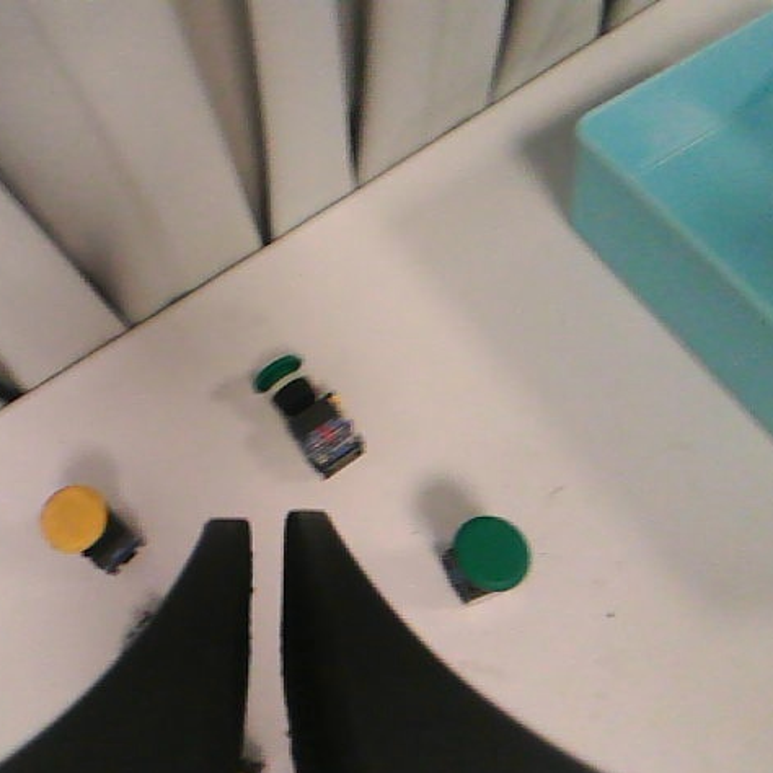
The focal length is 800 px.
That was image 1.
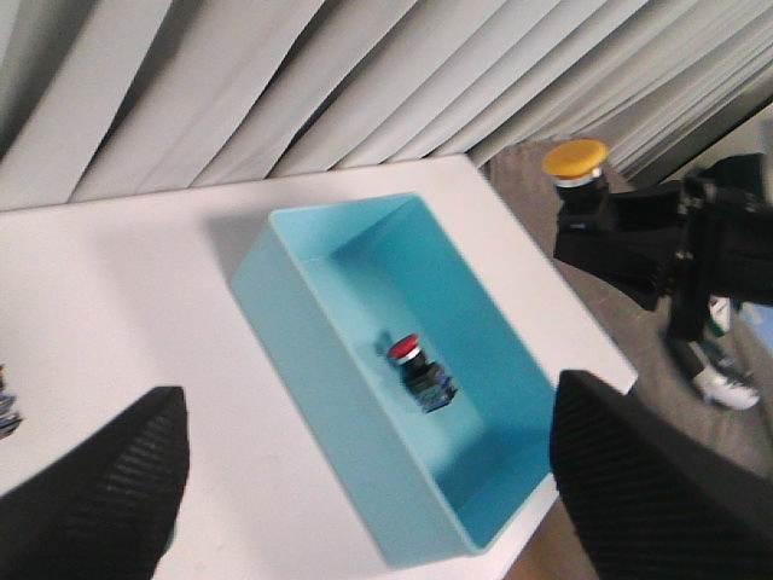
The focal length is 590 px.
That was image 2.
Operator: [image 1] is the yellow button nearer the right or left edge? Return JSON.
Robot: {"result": "left"}
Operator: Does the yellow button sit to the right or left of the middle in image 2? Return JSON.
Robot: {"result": "right"}
